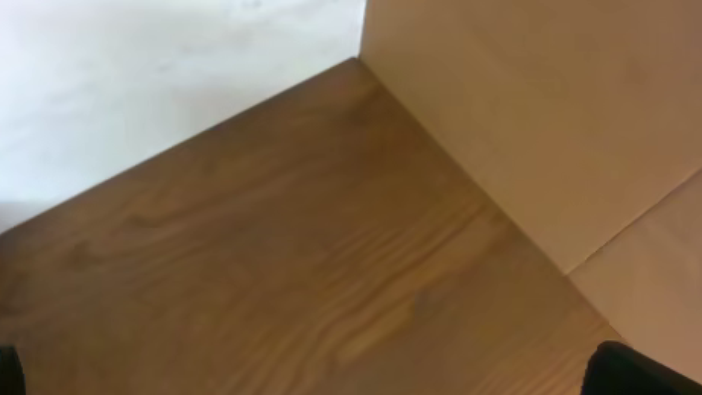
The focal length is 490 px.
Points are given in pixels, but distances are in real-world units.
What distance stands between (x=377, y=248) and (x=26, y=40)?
1.364ft

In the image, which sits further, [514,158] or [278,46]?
[278,46]

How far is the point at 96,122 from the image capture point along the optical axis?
0.533 meters

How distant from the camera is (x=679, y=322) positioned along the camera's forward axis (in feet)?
1.621

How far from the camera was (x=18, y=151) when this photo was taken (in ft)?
1.626

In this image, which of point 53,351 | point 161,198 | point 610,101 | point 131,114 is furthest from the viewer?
point 161,198

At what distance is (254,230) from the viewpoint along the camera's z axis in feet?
1.942

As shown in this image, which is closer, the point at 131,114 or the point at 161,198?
the point at 131,114

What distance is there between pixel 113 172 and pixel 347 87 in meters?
0.340

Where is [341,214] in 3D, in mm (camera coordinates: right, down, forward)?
(-13, 22, 610)

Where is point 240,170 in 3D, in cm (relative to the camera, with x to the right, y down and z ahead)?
(-14.3, -3.4, 63.1)

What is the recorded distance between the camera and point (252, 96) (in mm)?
667

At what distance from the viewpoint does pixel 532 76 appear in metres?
0.495

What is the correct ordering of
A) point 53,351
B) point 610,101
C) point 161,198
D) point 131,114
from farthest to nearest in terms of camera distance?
point 161,198 > point 131,114 > point 53,351 > point 610,101

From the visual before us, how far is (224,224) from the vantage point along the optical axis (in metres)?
0.592

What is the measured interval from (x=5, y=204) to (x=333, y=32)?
1.512ft

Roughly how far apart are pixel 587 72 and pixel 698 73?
0.282 feet

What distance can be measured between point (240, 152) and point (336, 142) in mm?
128

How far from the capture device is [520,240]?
61.4cm

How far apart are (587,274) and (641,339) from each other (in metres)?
0.085

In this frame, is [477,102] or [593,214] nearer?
[593,214]

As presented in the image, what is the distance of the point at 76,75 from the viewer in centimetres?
47.4

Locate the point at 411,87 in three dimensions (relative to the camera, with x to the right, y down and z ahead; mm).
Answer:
(78, -146, 668)
